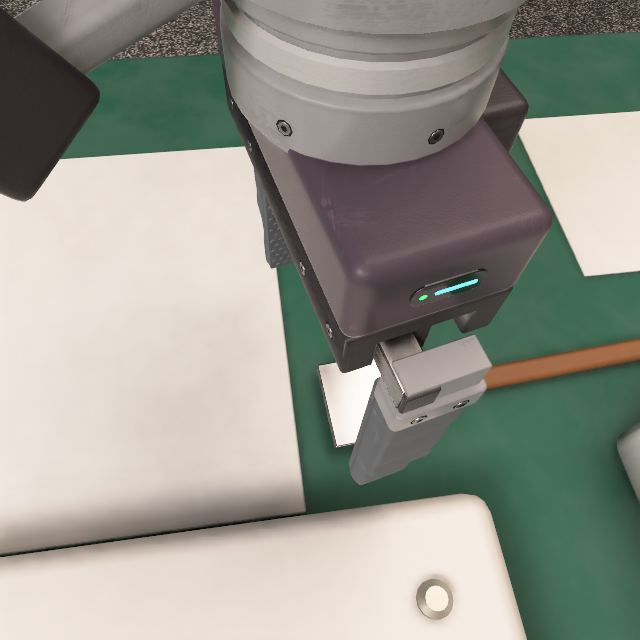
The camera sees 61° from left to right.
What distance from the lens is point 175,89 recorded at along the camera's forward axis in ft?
1.508

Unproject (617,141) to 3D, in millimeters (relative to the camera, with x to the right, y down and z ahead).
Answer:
(244, -146, 443)

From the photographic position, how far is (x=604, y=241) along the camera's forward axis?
1.276ft

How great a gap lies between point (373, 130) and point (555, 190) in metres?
0.353

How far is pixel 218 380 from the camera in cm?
32.3

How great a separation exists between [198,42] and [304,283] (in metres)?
1.812

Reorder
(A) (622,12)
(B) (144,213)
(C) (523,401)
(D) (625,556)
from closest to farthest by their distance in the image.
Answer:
(D) (625,556) → (C) (523,401) → (B) (144,213) → (A) (622,12)

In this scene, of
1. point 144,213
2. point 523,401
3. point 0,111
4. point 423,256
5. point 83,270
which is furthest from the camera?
point 144,213

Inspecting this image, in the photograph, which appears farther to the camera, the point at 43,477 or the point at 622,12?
the point at 622,12

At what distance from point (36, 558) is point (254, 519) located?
102mm

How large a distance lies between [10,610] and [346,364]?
0.660ft

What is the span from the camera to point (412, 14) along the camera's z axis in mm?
85

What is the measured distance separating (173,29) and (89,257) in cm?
166.1

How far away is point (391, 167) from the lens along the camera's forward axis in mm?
118

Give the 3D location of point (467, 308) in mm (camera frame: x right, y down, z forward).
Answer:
(37, -3, 137)

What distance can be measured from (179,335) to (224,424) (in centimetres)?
6.6

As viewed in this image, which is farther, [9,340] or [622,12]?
[622,12]

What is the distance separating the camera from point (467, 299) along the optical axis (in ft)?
0.430

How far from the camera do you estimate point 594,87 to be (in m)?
0.481

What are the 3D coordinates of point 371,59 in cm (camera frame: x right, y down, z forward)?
(0.9, -4.7, 9.7)

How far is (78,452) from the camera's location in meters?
0.299

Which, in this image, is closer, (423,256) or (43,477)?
(423,256)

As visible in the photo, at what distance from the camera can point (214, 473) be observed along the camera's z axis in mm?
295
